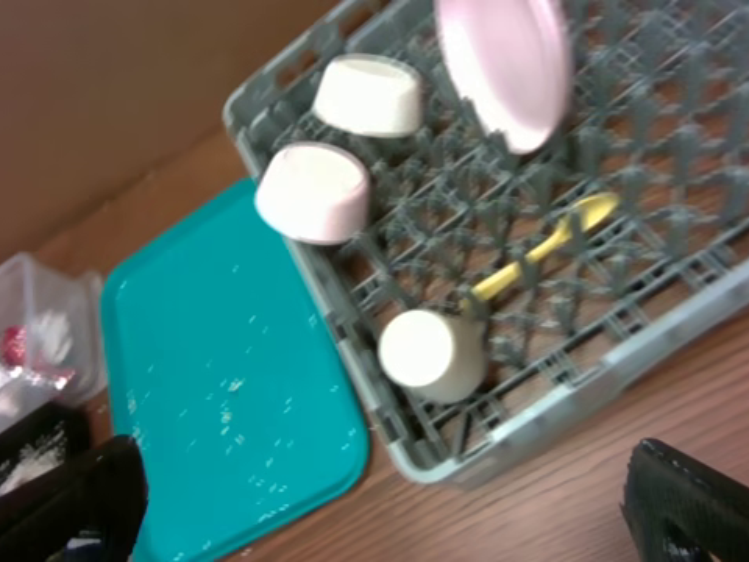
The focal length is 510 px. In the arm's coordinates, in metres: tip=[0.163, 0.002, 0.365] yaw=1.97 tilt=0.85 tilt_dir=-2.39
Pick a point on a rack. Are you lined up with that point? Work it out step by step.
Rack: at (701, 234)
Spot straight below the gripper: (553, 465)
Offset right in the picture ≈ 0.144 m
Offset up in the picture ≈ 0.186 m
Picture right, in the arm's axes = (cos(yaw), sin(yaw)) = (cos(1.97), sin(1.97)) = (-0.389, 0.921)
Picture up, in the arm's axes = (-sin(yaw), cos(yaw)) = (-0.921, -0.389)
Move = offset right * picture right + offset up * picture up = 0.144 * (-0.389, 0.921) + 0.186 * (-0.921, -0.389) = (-0.227, 0.060) m
New position = tip + move = (0.163, 0.002) + (-0.227, 0.060) = (-0.064, 0.062) m
Length of the move = sqrt((-0.227)^2 + 0.060^2) = 0.235 m
Lined up (within 0.02 m)? 0.235 >= 0.02, so no
